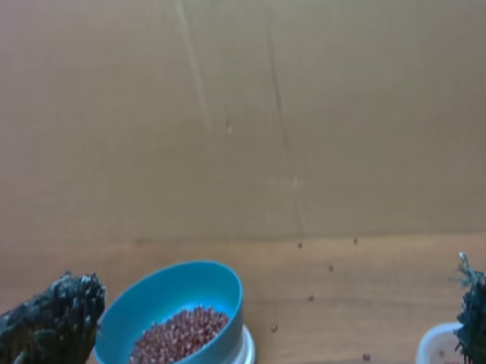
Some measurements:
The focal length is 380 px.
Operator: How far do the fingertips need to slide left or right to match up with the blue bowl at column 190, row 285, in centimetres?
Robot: left: 13.0
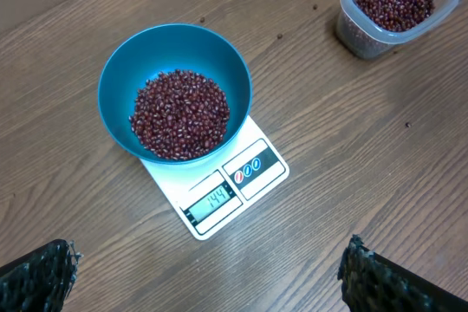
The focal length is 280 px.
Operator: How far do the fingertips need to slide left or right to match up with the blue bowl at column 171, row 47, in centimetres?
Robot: left: 4.8
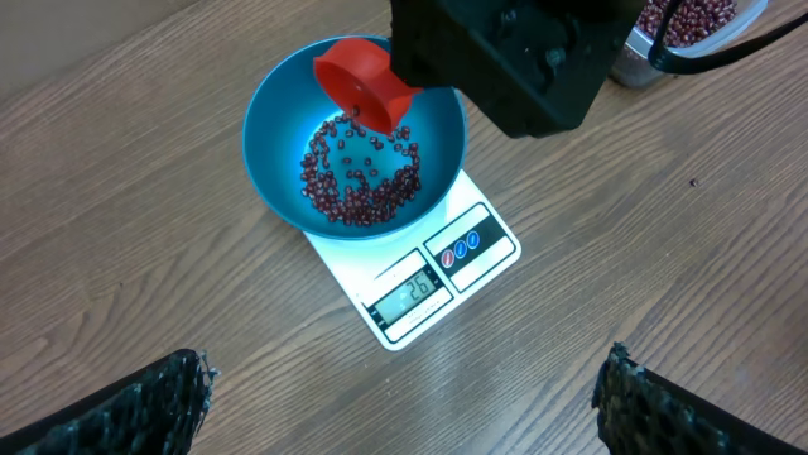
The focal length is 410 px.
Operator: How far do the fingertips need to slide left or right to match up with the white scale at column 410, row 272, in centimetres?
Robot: right: 0.5
